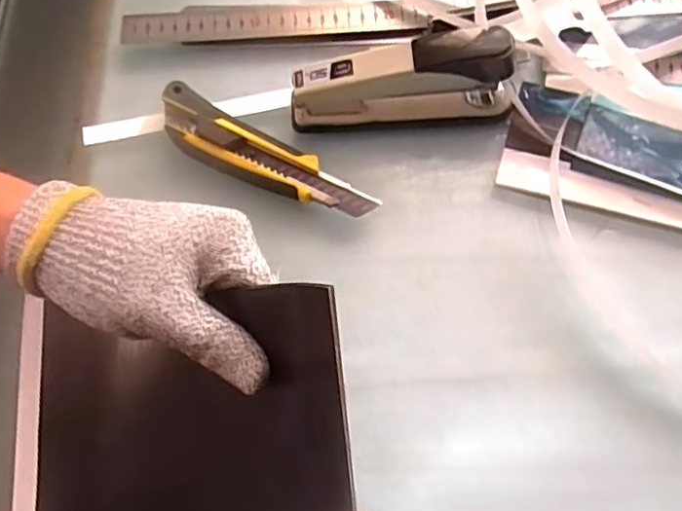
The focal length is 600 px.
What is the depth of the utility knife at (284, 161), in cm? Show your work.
Edge pixels: (161, 97), (368, 213)
Actual size across the view ~ 16.1 cm
Size in pixels = sqrt((368 - 161)**2 + (213 - 97)**2) = 237 px
Distance = focal length * actual size / size in pixels = 600 * 16.1 / 237 = 40.8 cm
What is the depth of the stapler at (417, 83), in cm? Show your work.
Edge pixels: (291, 86), (515, 69)
Actual size across the view ~ 15.0 cm
Size in pixels = sqrt((515 - 291)**2 + (86 - 69)**2) = 225 px
Distance = focal length * actual size / size in pixels = 600 * 15.0 / 225 = 40.0 cm
